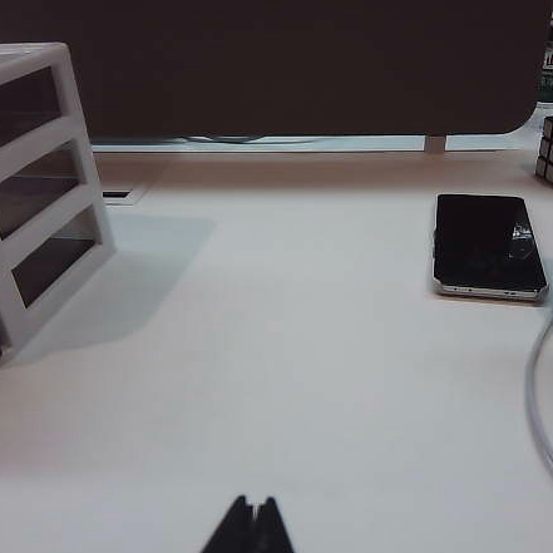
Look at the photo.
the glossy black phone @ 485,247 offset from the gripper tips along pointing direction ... 34.0cm
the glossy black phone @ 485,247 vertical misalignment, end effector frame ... 11.6cm down
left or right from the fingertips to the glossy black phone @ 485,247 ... right
